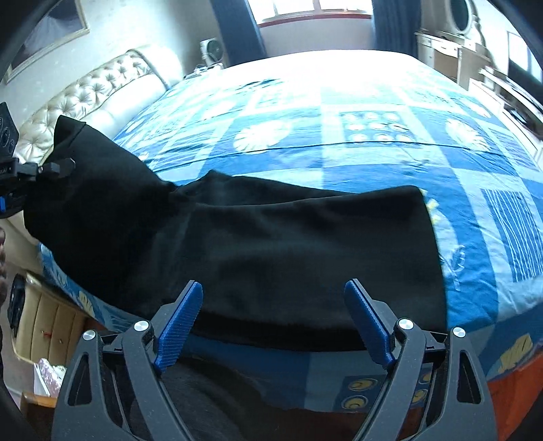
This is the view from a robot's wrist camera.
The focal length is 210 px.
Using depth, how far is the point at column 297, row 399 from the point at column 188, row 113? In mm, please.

About 863 mm

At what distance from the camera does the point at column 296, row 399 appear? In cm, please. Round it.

About 14 cm

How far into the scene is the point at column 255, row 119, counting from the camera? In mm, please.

About 456 mm

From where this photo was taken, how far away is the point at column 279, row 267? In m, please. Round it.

About 0.19 m

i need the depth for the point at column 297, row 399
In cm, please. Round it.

About 14 cm

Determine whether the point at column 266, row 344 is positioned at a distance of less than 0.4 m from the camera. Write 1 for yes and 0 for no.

1

